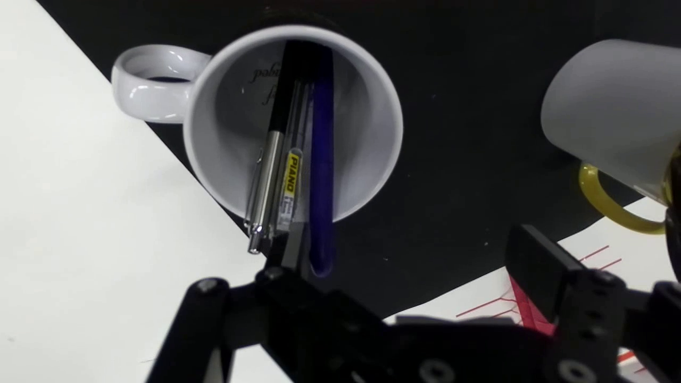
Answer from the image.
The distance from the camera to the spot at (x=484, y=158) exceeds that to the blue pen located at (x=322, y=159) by 110 millimetres.
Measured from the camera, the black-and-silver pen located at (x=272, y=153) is 171 millimetres away.
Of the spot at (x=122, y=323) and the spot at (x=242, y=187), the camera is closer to the spot at (x=242, y=187).
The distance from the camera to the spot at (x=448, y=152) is 278 millimetres.
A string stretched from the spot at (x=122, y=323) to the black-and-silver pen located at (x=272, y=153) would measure 259 millimetres.
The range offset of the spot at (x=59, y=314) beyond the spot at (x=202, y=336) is 220 millimetres.
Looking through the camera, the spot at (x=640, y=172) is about 202 millimetres away.
